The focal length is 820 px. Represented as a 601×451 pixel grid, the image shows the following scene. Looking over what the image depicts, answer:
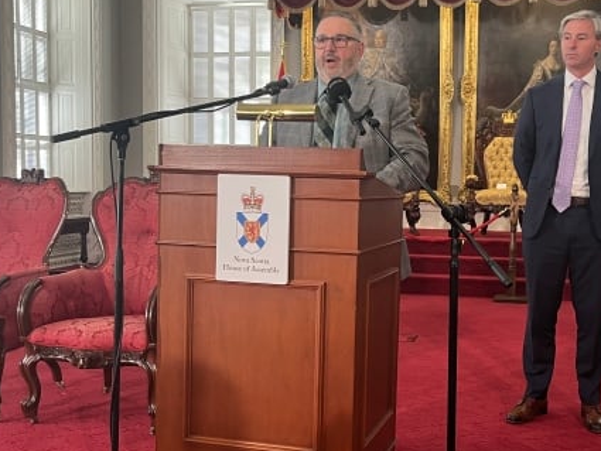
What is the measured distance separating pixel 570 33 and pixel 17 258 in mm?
2688

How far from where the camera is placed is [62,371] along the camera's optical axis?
166 inches

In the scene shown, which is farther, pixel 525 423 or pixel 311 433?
pixel 525 423

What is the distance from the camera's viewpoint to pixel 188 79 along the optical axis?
395 inches

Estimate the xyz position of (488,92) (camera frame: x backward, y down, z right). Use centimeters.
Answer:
(-904, -149, 211)

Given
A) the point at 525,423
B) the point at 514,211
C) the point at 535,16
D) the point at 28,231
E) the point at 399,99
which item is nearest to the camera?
the point at 399,99

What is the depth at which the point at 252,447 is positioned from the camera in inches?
82.3

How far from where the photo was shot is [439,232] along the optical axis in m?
8.92

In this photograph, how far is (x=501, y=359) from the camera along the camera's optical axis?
454cm

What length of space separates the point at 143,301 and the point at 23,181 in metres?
1.02

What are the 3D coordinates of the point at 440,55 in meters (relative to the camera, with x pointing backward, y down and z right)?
(-9.07, -1.90, 1.57)

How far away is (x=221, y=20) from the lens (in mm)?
9934

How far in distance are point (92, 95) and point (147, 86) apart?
707 mm

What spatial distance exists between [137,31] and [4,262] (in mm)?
6195

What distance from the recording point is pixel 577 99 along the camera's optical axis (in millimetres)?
3055

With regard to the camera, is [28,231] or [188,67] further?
[188,67]

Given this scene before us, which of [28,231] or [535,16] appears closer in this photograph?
[28,231]

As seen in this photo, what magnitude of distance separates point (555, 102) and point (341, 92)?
148 cm

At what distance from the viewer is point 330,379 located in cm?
202

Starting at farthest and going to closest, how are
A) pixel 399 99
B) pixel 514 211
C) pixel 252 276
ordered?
pixel 514 211 → pixel 399 99 → pixel 252 276

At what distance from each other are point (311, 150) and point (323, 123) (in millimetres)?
303

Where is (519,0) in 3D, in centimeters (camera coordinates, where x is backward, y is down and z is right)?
(-892, -249, 242)

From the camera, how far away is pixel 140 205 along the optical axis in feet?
11.9
